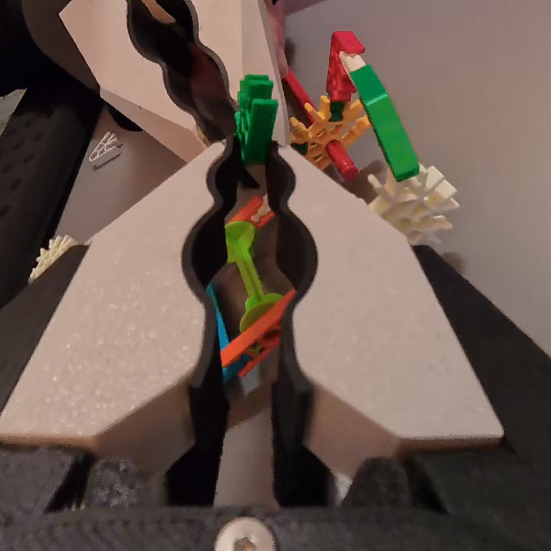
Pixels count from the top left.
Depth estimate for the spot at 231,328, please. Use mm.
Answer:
Roughly 206mm
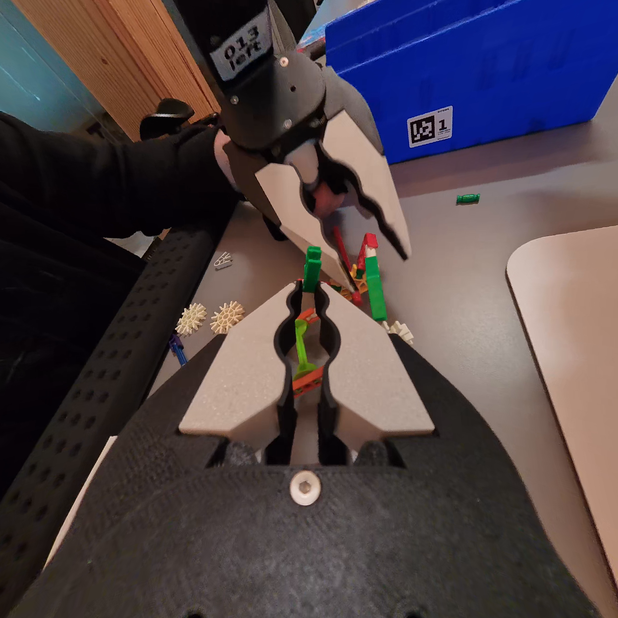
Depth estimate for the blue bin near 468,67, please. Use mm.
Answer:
Roughly 213mm
